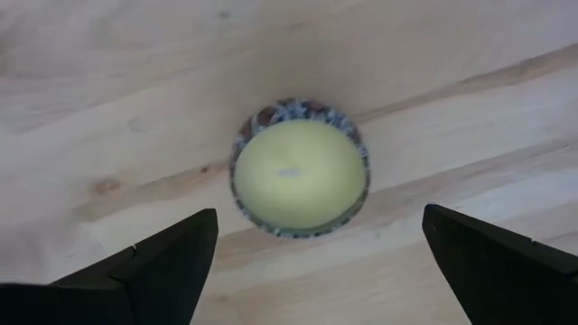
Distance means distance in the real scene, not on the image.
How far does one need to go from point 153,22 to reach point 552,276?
16.0cm

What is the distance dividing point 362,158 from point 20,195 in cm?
19.6

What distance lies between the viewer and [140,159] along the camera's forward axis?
0.159 m

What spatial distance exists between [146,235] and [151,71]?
0.102 metres

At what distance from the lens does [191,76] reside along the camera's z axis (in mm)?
140

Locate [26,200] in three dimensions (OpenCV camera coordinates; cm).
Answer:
(-15.7, 2.1, 17.1)

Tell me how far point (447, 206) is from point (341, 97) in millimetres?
94

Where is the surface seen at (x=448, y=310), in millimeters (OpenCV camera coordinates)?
(116, 107, 215)

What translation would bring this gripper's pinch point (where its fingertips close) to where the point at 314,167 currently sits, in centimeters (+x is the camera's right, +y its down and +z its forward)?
(0.0, -1.8, 1.7)

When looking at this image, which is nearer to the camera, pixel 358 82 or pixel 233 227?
pixel 358 82

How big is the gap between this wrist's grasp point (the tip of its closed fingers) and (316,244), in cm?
8.3

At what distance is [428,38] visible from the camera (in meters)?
0.132

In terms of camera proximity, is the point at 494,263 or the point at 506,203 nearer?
the point at 494,263

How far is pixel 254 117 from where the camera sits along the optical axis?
12.5 centimetres

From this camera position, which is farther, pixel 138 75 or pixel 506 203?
pixel 506 203

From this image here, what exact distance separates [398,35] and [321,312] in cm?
19.0

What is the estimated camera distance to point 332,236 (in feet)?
0.601

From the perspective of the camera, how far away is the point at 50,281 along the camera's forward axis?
0.201 metres

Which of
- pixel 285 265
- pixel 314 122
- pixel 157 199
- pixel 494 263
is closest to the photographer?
pixel 494 263

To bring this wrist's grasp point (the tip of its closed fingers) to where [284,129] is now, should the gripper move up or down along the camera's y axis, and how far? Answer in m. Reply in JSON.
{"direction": "up", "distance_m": 0.033}

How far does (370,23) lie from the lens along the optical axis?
0.130 m

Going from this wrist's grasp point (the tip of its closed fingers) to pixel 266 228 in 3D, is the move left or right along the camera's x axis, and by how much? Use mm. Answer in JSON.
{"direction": "left", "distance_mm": 22}

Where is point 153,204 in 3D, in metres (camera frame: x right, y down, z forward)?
(-0.082, 0.023, 0.173)

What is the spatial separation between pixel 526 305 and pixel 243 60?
0.432ft

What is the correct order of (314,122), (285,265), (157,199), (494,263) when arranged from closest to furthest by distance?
(494,263)
(314,122)
(157,199)
(285,265)

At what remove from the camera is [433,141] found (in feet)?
0.508

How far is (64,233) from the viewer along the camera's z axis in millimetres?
183
